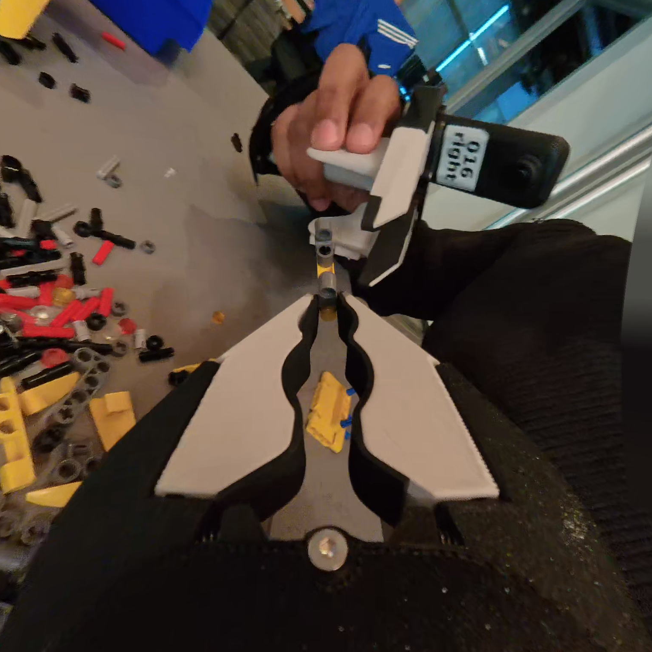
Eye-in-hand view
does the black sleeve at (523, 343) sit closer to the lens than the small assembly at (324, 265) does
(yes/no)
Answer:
No.
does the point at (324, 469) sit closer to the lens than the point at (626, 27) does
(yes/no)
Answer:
Yes.
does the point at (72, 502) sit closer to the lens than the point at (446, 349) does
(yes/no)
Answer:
Yes.
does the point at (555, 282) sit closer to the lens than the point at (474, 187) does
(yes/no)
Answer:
No.
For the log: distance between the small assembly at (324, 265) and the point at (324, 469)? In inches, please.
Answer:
5.8
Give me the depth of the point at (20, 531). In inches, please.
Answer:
4.4
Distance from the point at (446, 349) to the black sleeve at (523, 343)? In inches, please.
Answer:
2.6
